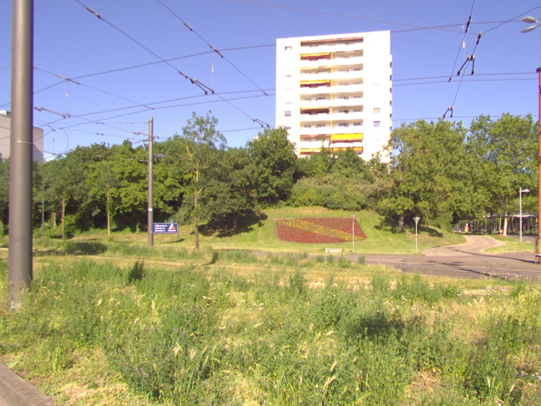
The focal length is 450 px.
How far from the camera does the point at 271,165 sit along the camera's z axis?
52239 mm

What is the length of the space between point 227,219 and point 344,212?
13.7 meters

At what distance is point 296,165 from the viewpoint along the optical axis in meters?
57.8

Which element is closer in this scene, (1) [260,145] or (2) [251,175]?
(2) [251,175]

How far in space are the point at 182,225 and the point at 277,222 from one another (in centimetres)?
1202

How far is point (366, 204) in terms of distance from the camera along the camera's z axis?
174ft

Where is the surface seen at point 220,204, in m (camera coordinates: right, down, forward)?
(-4.69, 0.16, 43.38)

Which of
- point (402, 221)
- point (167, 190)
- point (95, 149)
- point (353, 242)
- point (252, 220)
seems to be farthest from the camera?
point (95, 149)

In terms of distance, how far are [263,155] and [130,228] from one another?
21.2 metres

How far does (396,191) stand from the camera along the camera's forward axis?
4963cm

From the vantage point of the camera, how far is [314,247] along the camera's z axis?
40308 millimetres

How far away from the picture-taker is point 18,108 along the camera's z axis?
7348mm

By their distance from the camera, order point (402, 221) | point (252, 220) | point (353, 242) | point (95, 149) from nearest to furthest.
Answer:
point (353, 242), point (402, 221), point (252, 220), point (95, 149)

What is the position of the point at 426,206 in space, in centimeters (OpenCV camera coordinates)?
(1557, 36, 4412)

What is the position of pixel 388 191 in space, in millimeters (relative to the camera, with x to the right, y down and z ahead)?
(13982, -1298, 52572)

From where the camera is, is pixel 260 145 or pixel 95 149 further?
pixel 95 149

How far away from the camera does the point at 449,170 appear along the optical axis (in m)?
69.4

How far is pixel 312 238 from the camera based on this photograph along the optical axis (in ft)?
144

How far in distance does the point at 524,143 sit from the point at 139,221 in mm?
58165

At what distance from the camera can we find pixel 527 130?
6709 centimetres

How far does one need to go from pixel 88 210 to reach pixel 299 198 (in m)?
29.0

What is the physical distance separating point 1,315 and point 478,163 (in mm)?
79825

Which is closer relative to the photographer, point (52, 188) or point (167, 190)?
point (52, 188)
